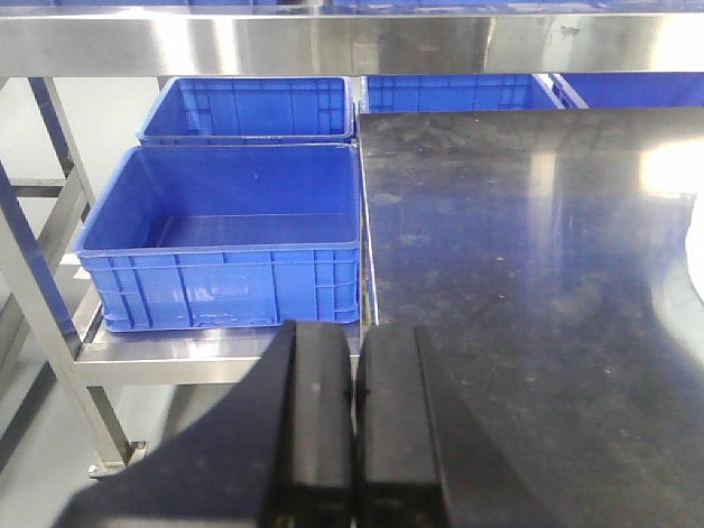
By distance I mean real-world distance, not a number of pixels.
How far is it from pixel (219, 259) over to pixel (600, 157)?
about 0.524m
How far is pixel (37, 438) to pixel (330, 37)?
about 1.089m
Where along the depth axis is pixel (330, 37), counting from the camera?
about 0.532m
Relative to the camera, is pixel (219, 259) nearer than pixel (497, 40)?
no
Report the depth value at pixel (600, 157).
about 0.525m
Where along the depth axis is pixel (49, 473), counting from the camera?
about 1.122m
